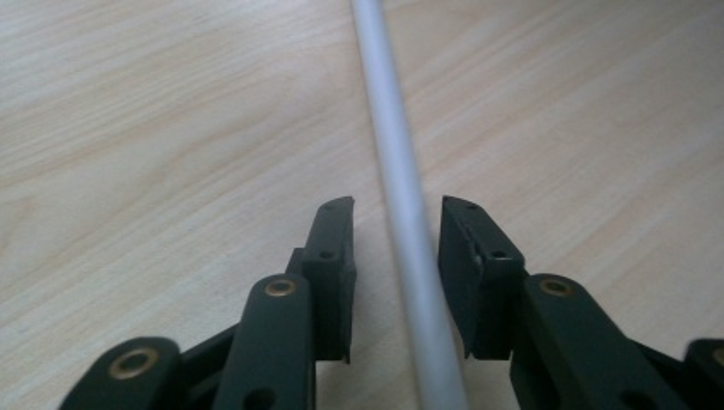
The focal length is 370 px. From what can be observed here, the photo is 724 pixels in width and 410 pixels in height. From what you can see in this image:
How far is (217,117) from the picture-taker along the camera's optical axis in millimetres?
133

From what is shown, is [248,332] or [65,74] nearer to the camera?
[248,332]

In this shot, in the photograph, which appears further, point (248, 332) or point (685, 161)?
point (685, 161)

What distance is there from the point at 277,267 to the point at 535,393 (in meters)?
0.075

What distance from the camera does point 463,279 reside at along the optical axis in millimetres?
80

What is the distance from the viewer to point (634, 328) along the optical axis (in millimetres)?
106

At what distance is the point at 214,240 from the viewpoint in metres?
0.115

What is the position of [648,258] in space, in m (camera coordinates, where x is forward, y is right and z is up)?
(0.114, 0.089, -0.017)

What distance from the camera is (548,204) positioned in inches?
4.77

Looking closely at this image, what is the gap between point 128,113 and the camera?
13.4cm

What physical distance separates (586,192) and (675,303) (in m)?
0.040

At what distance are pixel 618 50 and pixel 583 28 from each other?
0.67 inches

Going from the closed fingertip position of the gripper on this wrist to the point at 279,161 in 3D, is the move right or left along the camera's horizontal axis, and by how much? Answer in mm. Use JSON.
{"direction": "left", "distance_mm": 38}

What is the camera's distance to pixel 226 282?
0.360 feet

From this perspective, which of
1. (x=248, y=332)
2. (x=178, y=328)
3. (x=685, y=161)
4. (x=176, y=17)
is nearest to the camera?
(x=248, y=332)

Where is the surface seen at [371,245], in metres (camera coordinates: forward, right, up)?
(0.107, 0.003, -0.012)

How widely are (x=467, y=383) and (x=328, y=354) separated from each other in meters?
0.037

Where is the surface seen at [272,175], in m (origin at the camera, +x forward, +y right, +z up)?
(0.124, -0.030, 0.010)

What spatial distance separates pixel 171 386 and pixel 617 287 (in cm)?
11.9

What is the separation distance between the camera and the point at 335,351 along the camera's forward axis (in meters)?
0.075

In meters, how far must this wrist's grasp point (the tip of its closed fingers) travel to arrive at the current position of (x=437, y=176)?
0.026

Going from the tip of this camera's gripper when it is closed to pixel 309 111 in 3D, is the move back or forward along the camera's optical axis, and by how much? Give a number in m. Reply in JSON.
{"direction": "forward", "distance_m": 0.021}

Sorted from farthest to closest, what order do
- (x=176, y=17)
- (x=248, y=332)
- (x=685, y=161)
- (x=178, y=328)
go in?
(x=176, y=17)
(x=685, y=161)
(x=178, y=328)
(x=248, y=332)

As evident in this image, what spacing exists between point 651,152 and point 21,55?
0.238m

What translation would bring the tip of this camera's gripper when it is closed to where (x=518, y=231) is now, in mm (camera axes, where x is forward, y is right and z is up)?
(4, 40, -1)

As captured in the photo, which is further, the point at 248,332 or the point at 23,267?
the point at 23,267

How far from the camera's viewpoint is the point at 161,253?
0.113 m
